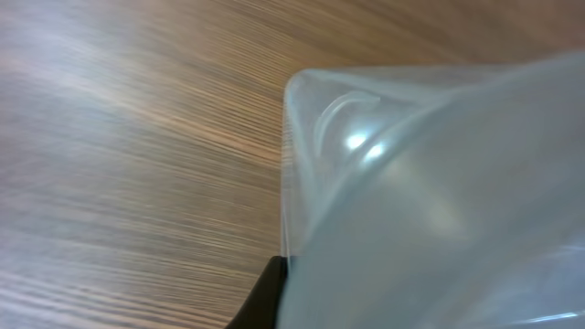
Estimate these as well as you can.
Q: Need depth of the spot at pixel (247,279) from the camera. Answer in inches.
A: Roughly 9.0 in
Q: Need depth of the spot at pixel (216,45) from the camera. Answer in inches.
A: Roughly 8.5 in
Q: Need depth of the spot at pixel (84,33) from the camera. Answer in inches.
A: Roughly 7.7 in
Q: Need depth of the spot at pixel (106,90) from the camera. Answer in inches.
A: Roughly 7.9 in
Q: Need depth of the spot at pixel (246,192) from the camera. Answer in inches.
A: Roughly 8.9 in
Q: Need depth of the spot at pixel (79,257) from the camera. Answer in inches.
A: Roughly 7.9 in
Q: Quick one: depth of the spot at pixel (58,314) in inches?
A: Roughly 7.8 in
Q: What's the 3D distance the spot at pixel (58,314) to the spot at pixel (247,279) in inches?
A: Roughly 5.0 in
